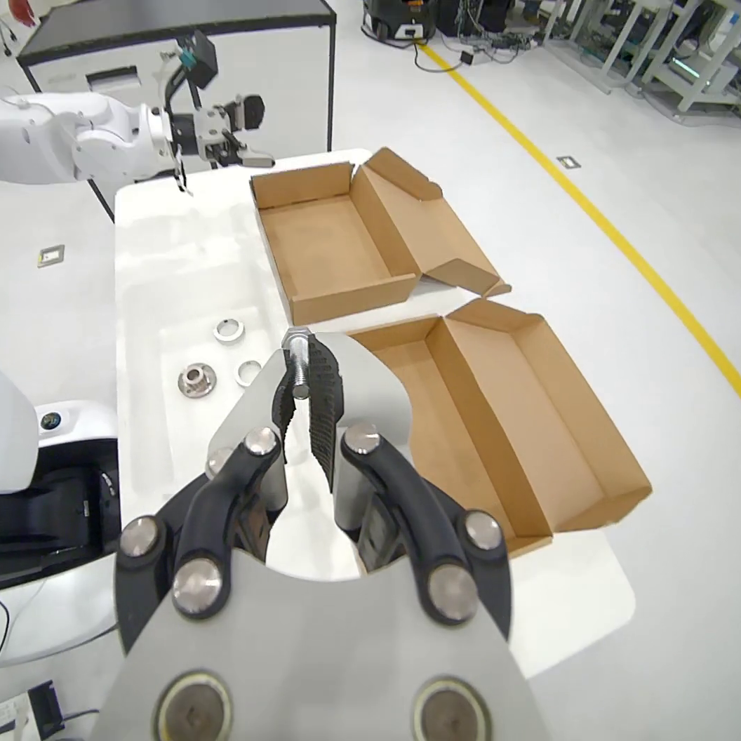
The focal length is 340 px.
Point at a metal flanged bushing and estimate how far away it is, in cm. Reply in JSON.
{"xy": [195, 379], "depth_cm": 51.0}
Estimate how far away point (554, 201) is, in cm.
184.8
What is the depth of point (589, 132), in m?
2.222
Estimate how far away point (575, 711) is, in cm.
85.2
